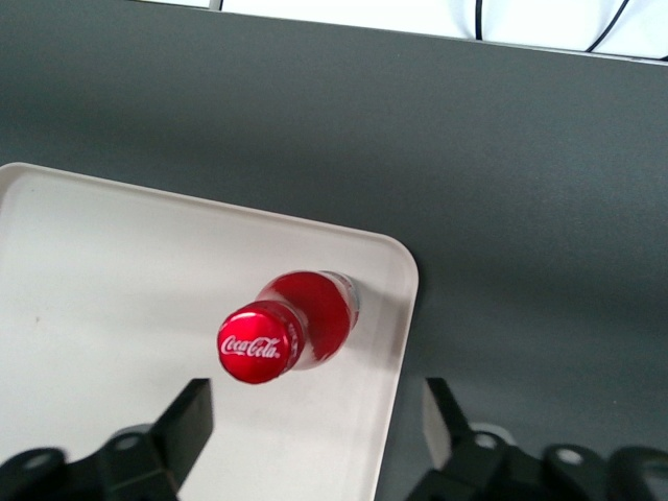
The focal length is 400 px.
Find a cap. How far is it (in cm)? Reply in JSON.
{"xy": [261, 338], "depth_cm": 14.6}
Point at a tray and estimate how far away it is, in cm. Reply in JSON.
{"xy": [123, 277], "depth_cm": 34.0}
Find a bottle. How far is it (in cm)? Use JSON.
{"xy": [282, 347], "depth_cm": 14.6}
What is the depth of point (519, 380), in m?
0.31
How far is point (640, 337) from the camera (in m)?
0.30
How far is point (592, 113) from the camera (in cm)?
31.3
